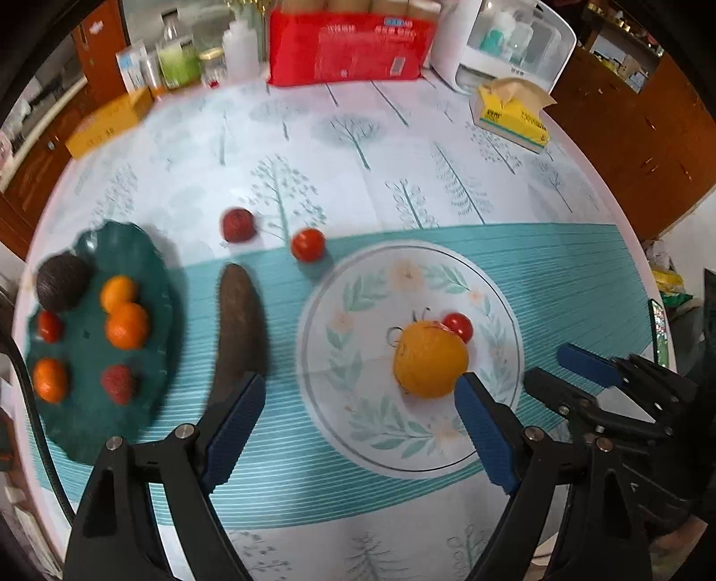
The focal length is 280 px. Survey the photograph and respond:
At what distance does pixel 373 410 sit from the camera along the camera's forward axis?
0.190 m

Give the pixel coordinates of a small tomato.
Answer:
(458,325)

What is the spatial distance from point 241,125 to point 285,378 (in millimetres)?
323

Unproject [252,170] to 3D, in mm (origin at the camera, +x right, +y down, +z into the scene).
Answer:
(-112, -143, 257)

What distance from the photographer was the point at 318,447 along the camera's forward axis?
176 mm

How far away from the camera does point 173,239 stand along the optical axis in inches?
8.60

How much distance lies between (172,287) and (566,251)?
1.452ft

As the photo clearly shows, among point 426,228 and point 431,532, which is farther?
point 426,228

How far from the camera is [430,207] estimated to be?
10.40 inches

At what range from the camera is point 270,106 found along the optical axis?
30.9 cm

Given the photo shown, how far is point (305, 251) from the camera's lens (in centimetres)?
20.8

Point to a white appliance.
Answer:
[505,45]

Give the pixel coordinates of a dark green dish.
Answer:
(89, 429)

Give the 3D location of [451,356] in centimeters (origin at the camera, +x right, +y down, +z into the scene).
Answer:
(6.0, 3.4, 16.4)

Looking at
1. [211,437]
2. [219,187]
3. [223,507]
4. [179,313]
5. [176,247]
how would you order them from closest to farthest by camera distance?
[211,437] < [223,507] < [179,313] < [176,247] < [219,187]

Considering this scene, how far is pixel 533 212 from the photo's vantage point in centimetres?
29.1

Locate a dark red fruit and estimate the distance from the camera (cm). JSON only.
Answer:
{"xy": [238, 225], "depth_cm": 20.5}

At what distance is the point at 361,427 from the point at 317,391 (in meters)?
0.041

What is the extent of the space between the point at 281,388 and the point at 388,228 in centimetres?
16.7

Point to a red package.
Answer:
[351, 49]

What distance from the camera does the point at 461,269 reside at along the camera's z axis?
0.242m

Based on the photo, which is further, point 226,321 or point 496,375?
point 496,375

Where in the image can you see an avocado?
(62, 281)
